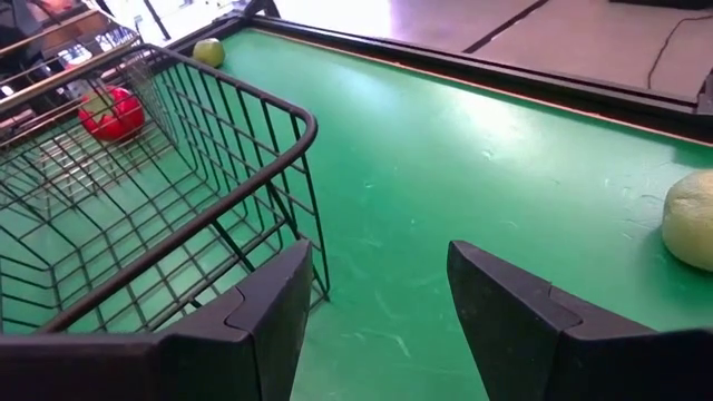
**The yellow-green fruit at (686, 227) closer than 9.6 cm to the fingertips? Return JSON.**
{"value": false}

